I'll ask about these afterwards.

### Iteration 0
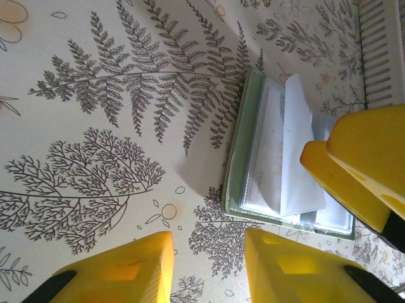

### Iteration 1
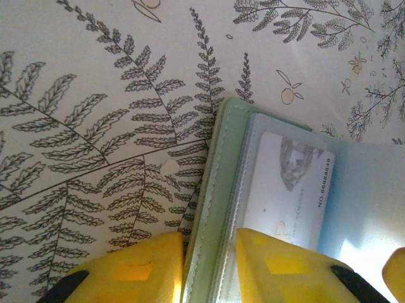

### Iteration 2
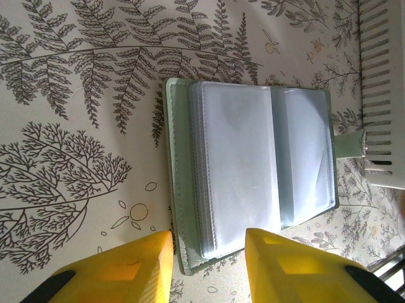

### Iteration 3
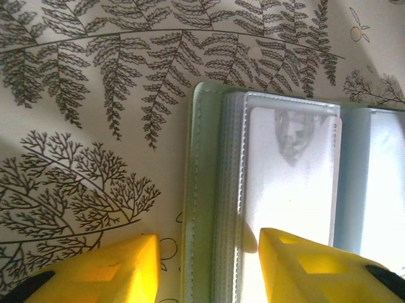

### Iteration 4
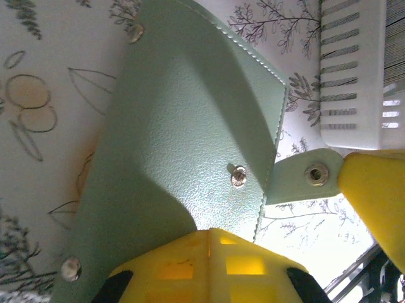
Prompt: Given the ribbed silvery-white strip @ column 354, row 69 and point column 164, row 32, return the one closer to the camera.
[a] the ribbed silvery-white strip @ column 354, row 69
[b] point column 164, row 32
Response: b

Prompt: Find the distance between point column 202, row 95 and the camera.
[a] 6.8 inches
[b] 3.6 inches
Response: b

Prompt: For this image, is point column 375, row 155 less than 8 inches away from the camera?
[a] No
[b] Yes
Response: b

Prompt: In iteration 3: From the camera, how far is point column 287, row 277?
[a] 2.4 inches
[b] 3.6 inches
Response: a

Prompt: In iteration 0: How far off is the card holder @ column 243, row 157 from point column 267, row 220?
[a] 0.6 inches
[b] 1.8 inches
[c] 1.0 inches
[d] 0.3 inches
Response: b

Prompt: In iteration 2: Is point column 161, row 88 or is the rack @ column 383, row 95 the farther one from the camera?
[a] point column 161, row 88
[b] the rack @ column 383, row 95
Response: b

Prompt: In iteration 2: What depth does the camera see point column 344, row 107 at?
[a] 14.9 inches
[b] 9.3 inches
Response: b

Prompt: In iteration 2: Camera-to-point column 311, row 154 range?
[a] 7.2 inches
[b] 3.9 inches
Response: a

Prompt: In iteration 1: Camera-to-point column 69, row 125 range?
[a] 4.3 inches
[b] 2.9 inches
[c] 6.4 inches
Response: b

